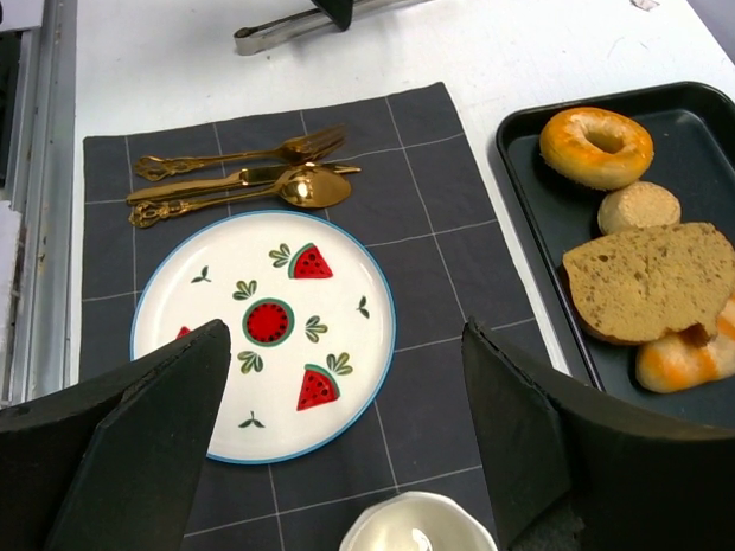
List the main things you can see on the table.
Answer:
Plate, cutlery, dark mat, white bowl, tray, bread items, metal tongs
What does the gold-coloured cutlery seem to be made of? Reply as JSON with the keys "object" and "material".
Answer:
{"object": "gold-coloured cutlery", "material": "metal"}
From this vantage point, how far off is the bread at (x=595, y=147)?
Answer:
40.4 cm from the camera.
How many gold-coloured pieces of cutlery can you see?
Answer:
There are three gold-coloured pieces of cutlery.
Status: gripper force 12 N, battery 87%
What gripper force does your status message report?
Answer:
12 N
